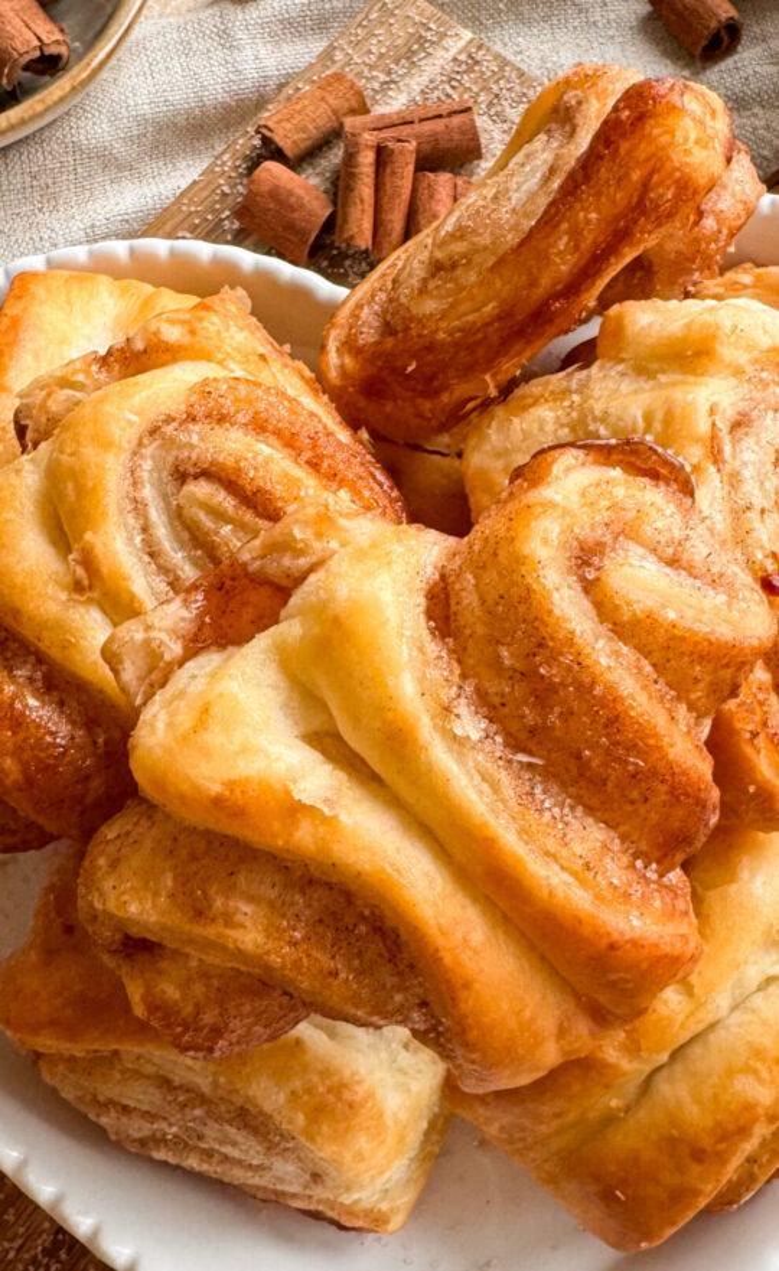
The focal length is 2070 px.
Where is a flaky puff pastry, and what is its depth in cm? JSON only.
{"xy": [538, 248], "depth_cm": 39.3}
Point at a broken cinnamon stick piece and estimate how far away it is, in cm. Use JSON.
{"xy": [429, 132], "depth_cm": 52.1}
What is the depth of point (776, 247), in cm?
45.6
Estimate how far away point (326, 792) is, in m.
0.339
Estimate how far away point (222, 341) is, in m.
0.398
